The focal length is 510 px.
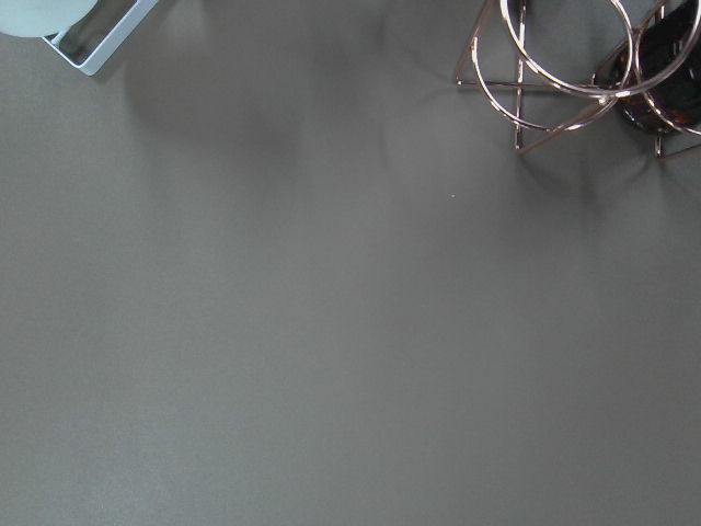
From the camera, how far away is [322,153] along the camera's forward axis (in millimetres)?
338

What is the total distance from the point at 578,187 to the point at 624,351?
0.113m

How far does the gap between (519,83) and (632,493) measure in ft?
0.923

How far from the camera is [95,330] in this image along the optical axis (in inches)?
13.50

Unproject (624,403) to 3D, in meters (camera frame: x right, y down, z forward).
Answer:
(0.182, 0.092, 0.339)

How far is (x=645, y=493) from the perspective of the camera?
0.339 meters

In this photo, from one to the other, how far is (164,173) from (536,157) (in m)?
0.246

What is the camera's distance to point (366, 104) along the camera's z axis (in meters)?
0.337

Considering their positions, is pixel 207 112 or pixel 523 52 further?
pixel 207 112

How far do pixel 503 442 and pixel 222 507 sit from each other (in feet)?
0.633

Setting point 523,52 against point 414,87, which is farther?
point 414,87

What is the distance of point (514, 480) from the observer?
1.115ft

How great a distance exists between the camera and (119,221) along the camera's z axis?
1.119ft

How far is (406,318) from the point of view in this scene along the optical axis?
34.0 centimetres

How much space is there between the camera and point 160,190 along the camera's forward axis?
0.340 metres

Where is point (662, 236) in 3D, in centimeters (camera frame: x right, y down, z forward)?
(20.5, -2.0, 33.5)

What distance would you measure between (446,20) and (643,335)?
0.246 m

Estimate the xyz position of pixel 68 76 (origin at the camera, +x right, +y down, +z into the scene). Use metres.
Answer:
(-0.189, -0.127, 0.340)

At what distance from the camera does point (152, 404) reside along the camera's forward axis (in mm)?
343

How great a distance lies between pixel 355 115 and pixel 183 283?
16.0 centimetres

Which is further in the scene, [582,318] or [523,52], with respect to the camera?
[582,318]
